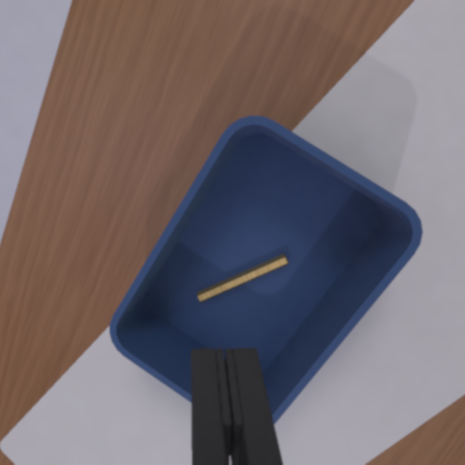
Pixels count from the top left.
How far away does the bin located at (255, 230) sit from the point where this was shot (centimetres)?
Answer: 28.5 centimeters
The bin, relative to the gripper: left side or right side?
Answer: right
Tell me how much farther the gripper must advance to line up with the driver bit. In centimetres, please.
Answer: 15.0 centimeters
